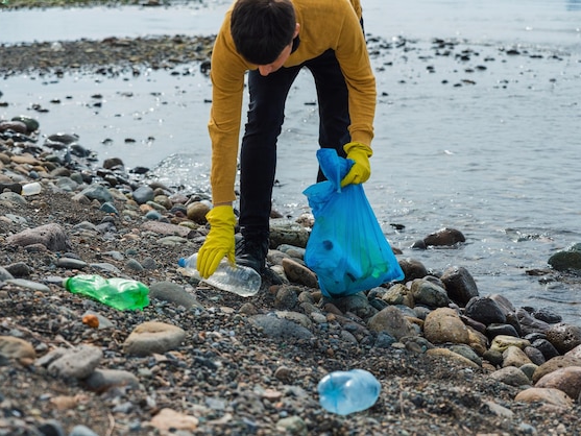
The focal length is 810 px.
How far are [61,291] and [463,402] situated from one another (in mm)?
1720

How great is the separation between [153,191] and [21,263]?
3601mm

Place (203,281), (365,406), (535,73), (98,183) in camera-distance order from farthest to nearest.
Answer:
(535,73) > (98,183) > (203,281) > (365,406)

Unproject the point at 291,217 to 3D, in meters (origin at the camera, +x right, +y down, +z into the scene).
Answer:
(0.01, 0.00, 6.93)

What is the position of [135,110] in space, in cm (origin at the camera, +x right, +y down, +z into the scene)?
(-229, -159, 1196)

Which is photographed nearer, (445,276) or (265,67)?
(265,67)

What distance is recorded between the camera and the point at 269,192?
13.9 feet

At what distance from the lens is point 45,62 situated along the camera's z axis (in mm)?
16744

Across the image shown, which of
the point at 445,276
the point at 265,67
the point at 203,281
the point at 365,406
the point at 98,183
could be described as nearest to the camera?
the point at 365,406

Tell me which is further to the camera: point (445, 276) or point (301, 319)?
point (445, 276)

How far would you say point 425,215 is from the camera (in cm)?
700

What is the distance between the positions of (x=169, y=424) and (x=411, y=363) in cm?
146

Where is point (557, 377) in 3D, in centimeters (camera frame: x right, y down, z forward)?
(123, 73, 373)

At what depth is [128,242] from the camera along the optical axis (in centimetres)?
500

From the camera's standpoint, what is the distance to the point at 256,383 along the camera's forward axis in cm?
291

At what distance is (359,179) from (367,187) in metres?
3.80

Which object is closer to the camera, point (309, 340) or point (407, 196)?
point (309, 340)

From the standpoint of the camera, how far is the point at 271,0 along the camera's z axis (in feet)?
10.8

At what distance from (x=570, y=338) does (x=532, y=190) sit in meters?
3.45

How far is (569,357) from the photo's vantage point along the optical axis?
13.4 feet

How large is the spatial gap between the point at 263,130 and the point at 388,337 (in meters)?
1.21

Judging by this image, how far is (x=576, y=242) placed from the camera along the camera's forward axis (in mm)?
6230

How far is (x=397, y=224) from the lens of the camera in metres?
6.75
